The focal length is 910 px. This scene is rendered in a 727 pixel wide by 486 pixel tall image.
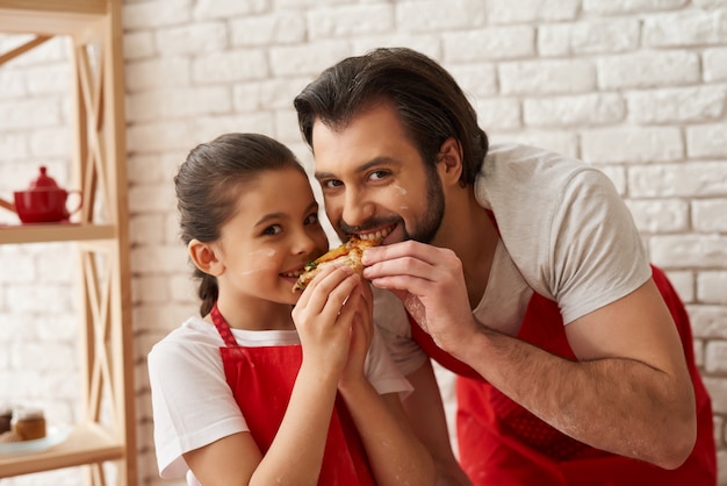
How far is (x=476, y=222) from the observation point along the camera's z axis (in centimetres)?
209

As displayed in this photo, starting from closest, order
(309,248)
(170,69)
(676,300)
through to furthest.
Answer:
(309,248) < (676,300) < (170,69)

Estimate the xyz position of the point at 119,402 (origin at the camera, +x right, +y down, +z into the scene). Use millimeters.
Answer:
(-684, 447, 2533)

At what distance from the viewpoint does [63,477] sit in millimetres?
3262

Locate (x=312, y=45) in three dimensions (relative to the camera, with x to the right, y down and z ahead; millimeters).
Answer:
(-158, -614, 2826)

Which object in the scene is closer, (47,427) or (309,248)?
(309,248)

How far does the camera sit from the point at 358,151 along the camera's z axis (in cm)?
184

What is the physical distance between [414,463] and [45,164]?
196cm

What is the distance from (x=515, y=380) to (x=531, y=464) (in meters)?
0.55

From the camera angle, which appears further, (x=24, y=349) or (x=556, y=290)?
(x=24, y=349)

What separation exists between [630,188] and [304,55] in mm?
1071

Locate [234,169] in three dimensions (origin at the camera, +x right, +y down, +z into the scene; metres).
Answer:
(-0.26, -0.15, 1.82)

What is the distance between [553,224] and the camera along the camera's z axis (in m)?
1.92

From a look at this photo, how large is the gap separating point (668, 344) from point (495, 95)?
3.37 feet

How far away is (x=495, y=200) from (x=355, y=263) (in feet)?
1.36

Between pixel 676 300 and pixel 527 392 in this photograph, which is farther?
pixel 676 300

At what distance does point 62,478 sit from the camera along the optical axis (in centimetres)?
327

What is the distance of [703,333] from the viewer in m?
2.50

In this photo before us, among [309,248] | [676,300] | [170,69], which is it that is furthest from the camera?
[170,69]

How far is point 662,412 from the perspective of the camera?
1.84 m

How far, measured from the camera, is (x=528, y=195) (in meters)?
1.98

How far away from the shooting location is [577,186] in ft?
6.34

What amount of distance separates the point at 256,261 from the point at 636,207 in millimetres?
1227
